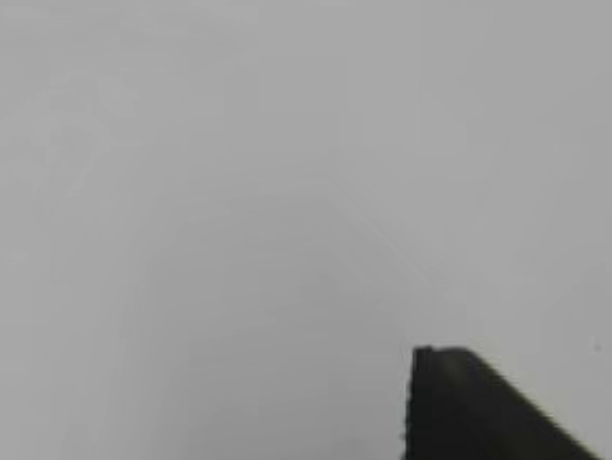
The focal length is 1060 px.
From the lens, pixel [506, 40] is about 483 millimeters away.
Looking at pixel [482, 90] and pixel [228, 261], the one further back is pixel [482, 90].
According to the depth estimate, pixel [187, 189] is 421 millimeters from the camera.
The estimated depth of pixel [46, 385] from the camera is 368 millimeters.
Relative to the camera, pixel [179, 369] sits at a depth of 376 millimeters.
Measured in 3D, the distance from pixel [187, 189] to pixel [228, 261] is 37 millimeters.
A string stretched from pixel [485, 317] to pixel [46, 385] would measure 161 millimeters.
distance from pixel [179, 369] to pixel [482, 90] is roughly 185 millimeters
